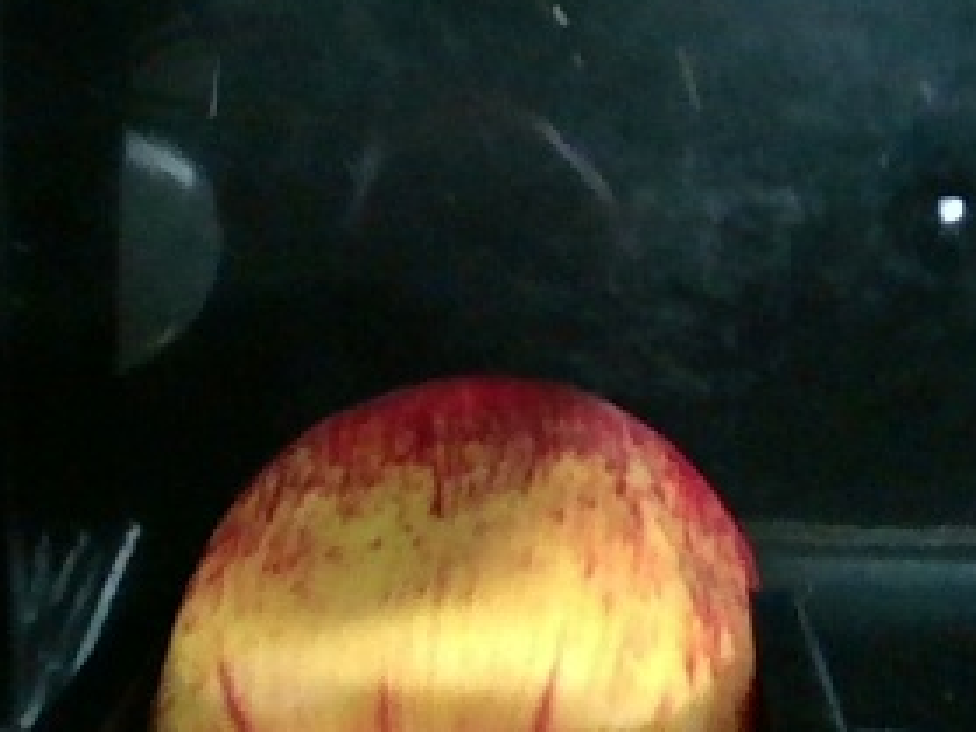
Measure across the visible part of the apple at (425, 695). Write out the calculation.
Actual size ≈ 5.5 cm
Opposite edges: (159, 695), (753, 695)
Apparent size = 753 − 159 = 594 px
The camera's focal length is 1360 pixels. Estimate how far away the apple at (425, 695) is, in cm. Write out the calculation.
Depth = focal length × actual size ÷ apparent size = 1360 × 5.5 ÷ 594 = 12.6 cm
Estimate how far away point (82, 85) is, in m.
0.201
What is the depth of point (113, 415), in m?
0.217
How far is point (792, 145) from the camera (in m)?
0.210
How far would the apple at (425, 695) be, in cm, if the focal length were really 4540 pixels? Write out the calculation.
Depth = focal length × actual size ÷ apparent size = 4540 × 5.5 ÷ 594 = 42.0 cm
